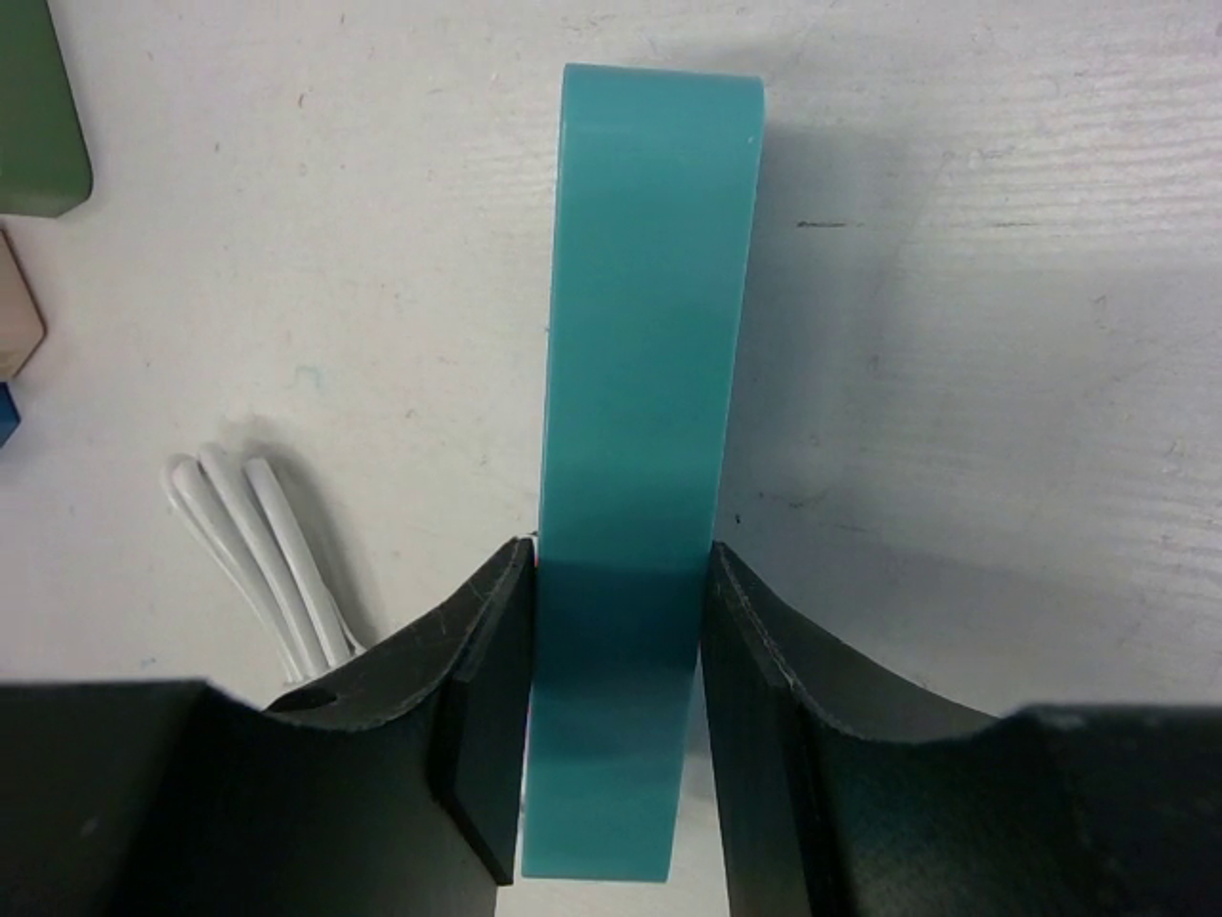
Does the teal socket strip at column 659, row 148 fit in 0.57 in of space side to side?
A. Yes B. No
B
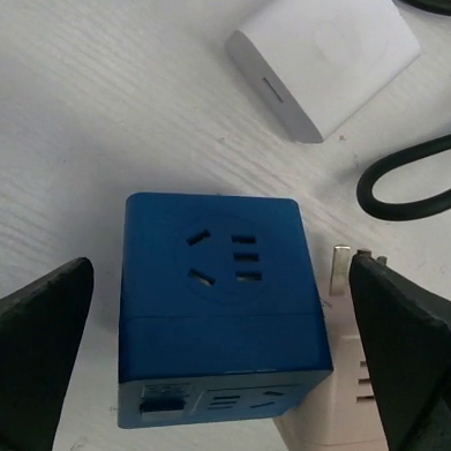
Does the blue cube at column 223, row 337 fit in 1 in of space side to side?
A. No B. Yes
A
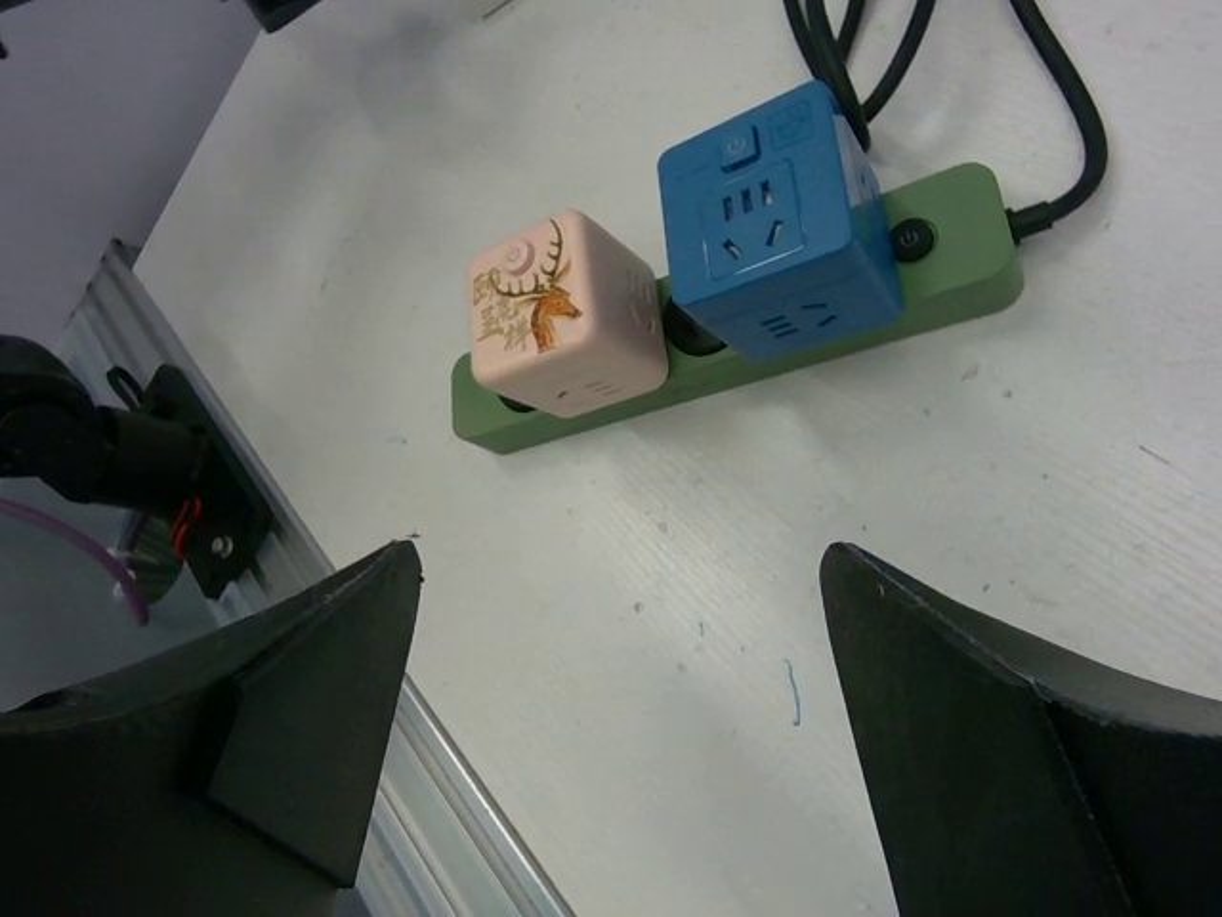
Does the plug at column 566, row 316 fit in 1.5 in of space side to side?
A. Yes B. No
B
